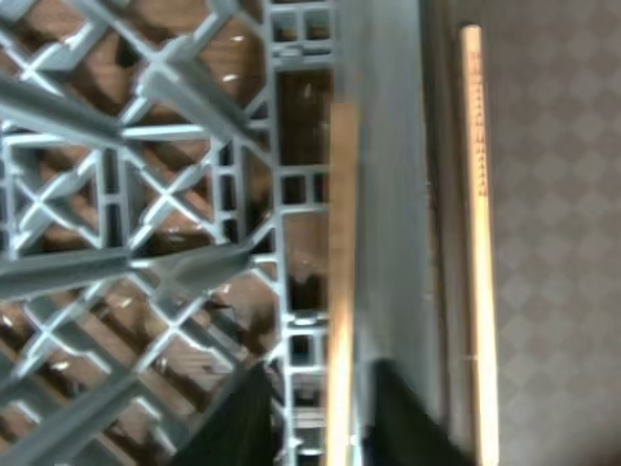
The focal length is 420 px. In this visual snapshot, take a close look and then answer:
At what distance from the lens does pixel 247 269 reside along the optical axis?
17.3cm

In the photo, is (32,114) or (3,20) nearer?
(32,114)

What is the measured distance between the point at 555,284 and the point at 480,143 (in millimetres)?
71

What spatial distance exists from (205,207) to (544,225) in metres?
0.147

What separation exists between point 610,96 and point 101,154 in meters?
0.219

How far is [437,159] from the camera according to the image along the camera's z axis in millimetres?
181

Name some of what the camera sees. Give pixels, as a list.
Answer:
- wooden chopstick (340, 233)

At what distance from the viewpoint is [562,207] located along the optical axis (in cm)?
18.2

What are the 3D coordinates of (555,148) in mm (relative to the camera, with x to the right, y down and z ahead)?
(107, -37, 181)

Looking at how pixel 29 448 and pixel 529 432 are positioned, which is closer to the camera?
pixel 29 448

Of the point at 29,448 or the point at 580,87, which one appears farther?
the point at 580,87

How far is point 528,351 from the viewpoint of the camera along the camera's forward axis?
18.4cm

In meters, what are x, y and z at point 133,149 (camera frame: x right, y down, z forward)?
(-0.074, -0.035, 0.176)

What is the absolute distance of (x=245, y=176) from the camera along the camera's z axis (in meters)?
0.174

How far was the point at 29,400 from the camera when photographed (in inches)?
7.10

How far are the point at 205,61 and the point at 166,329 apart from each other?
0.115 meters

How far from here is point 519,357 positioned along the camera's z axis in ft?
0.604

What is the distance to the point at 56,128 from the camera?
0.137m
